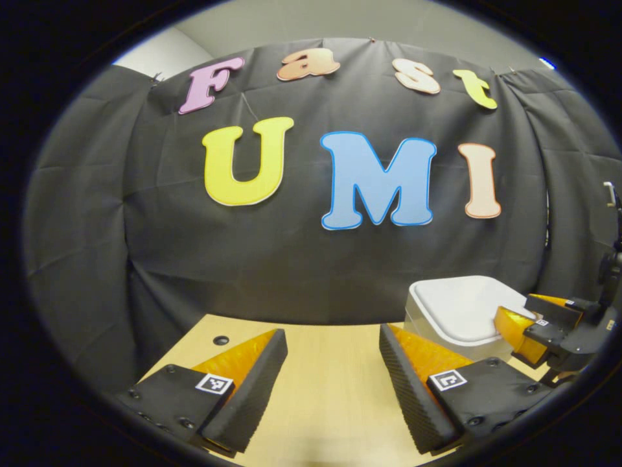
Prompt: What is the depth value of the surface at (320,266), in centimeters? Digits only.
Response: 61

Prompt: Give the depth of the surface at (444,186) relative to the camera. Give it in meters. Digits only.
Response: 0.55

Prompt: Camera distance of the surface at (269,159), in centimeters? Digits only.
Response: 59

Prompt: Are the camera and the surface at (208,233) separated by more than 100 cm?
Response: No

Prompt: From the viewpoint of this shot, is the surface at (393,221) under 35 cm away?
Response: No

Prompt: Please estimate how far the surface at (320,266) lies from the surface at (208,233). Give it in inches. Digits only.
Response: 15

